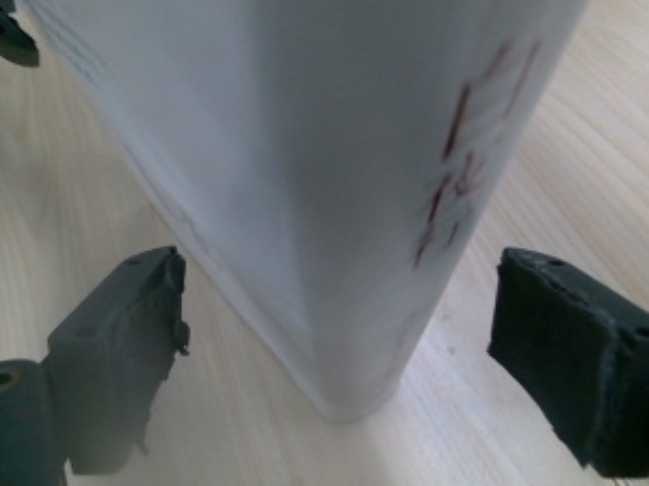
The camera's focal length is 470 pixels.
In camera coordinates, the surface at [544, 284] has a depth of 8 cm.
The distance between the camera and the surface at [65, 104] comes out to 29 cm.
Comparing the surface at [593, 20] with the surface at [559, 387], the object at greater depth is the surface at [593, 20].
Of the surface at [31, 476] and the surface at [604, 301], the more distant from the viewpoint is the surface at [604, 301].
